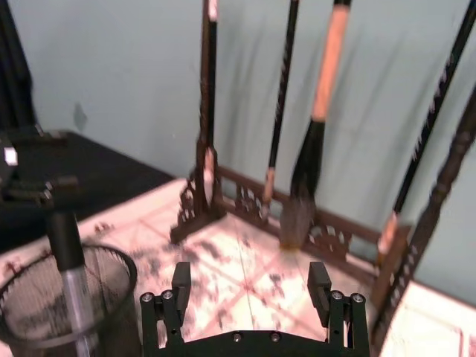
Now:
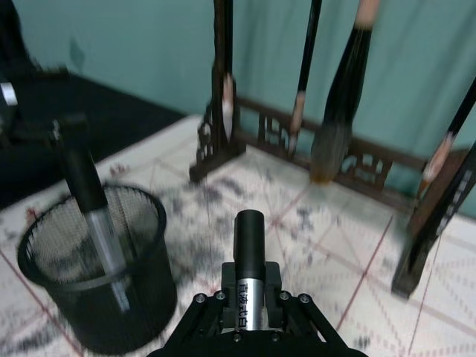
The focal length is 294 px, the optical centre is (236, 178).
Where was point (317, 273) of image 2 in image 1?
hidden
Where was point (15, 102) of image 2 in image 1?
[15, 163]
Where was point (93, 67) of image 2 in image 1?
[93, 129]
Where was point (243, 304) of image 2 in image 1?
out of view
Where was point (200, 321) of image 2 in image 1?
on the gripper
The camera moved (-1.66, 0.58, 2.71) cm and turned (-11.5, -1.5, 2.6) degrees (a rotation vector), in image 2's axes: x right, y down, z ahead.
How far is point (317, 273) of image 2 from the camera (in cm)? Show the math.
In image 1: hidden, so can't triangulate
Depth: about 27.0 cm
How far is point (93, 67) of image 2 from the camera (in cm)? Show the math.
In image 1: (93, 129)
Lens distortion: small
With the camera's turn undone = (93, 129) rotated by (11.5, 1.5, -2.6) degrees = (92, 73)
Shift in y = 73 - 67 = 6 px, too small to triangulate
Depth: about 63.2 cm
